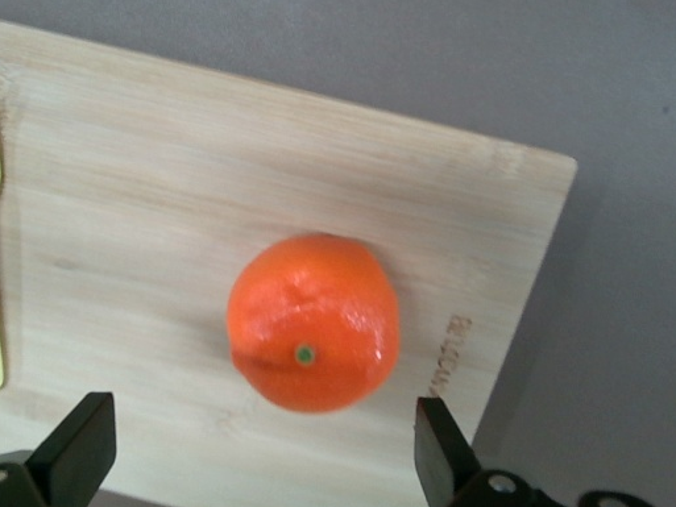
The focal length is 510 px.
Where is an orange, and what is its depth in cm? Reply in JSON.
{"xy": [312, 311], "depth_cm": 19.5}
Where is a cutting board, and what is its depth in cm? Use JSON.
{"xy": [154, 170], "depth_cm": 23.9}
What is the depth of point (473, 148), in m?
0.225
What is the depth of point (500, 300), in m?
0.243
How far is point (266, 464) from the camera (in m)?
0.278
